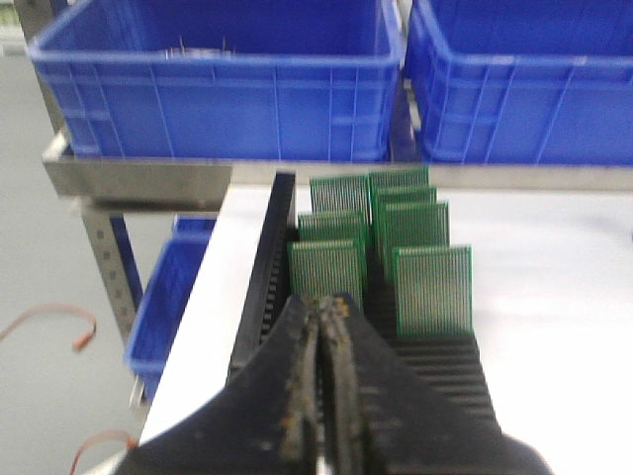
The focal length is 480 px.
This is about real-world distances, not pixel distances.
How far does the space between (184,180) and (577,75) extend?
0.487 m

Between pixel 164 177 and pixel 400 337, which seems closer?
pixel 400 337

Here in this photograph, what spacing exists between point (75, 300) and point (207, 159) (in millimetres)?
1146

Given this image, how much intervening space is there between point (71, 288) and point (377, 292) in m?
1.429

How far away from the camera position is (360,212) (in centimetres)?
43.5

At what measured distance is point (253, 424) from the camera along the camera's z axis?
0.062 meters

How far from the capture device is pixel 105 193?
2.179 feet

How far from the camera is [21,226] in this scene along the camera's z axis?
185.5cm

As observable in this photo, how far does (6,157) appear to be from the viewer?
2303mm

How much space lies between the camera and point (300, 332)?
9.9 cm

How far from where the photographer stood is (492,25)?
0.804 m

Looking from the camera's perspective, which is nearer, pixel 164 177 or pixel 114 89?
pixel 114 89

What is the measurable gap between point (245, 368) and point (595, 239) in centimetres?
57.2

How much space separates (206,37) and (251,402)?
2.789 feet

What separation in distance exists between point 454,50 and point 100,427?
1156mm

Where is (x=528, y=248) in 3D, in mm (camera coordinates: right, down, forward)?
(233, 37, 539)

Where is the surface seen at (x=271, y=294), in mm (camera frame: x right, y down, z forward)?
(-33, 56, 345)

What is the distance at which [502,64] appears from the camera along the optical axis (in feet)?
1.738

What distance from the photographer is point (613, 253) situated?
53.2 centimetres

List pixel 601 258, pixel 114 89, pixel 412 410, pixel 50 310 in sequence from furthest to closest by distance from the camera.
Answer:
pixel 50 310 → pixel 114 89 → pixel 601 258 → pixel 412 410

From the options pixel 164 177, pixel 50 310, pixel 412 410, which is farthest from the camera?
pixel 50 310

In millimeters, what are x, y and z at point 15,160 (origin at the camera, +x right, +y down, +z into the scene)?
(-1406, -255, 2277)

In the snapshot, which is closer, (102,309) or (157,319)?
(157,319)
